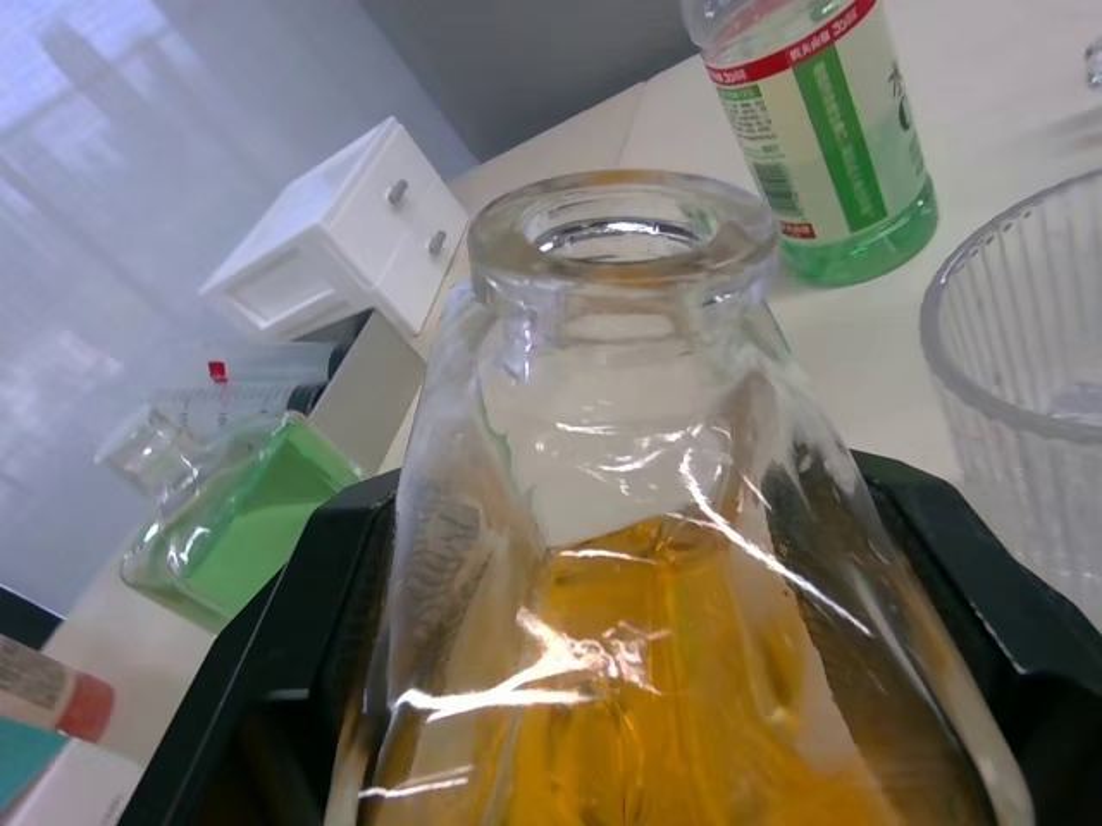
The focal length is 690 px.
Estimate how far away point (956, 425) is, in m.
0.127
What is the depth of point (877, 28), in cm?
22.7
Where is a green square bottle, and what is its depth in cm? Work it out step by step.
Position in the image: (235, 498)
Endpoints: (123, 579), (273, 420)
Size in the image = sqrt((273 - 123)^2 + (579 - 420)^2) = 219 px
Real size: about 8.7 cm
Distance from the camera = focal length * real size / size in the image = 690 * 8.7 / 219 = 27.4 cm
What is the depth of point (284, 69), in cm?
83.1
